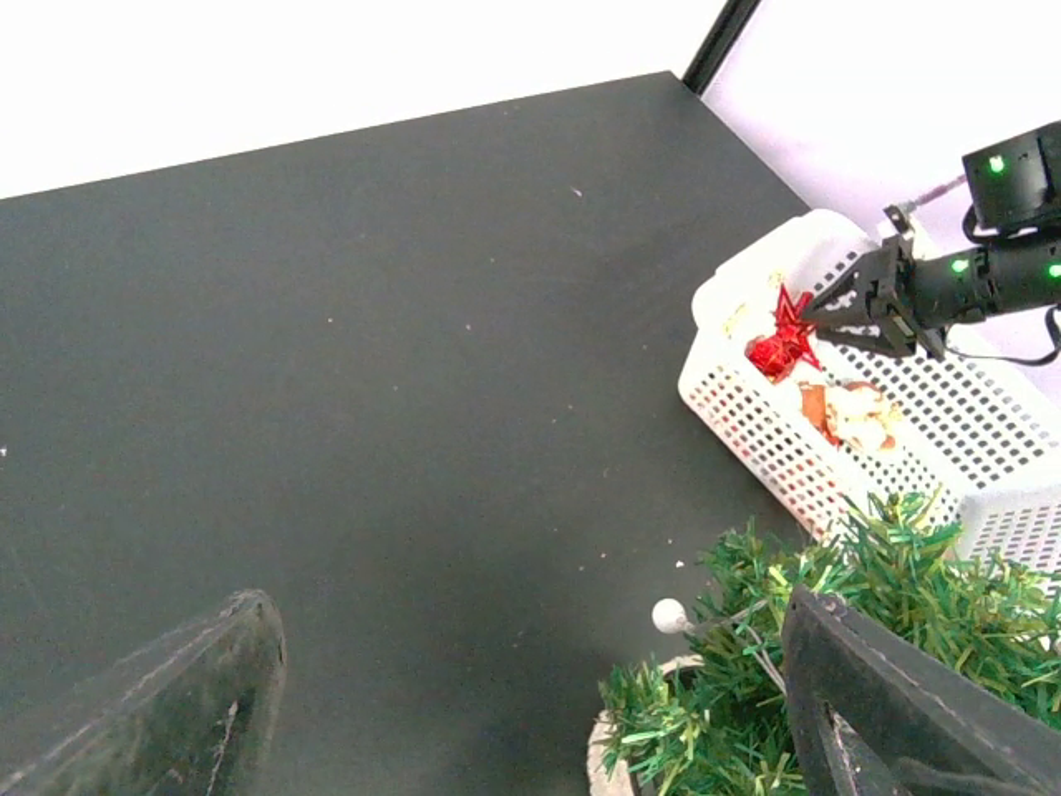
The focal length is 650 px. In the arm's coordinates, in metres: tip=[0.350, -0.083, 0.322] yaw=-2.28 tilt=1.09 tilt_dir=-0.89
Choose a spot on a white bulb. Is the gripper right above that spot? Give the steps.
White bulb: at (668, 614)
Going straight down, the gripper lands at: (341, 783)
Gap right in the picture ≈ 0.127 m
Gap up in the picture ≈ 0.065 m
Picture right, in the arm's axes = (cos(yaw), sin(yaw)) = (cos(-2.28), sin(-2.28)) = (-0.651, -0.759)
Picture up, in the arm's axes = (-sin(yaw), cos(yaw)) = (0.759, -0.651)
Move = gap right × picture right + gap up × picture up = 0.127 × (-0.651, -0.759) + 0.065 × (0.759, -0.651) = (-0.033, -0.139) m
New position = tip + move = (0.350, -0.083) + (-0.033, -0.139) = (0.317, -0.222) m
Length of the move = √((-0.033)² + (-0.139)²) = 0.143 m
Lined up (within 0.02 m)? 0.143 ≥ 0.02, so no
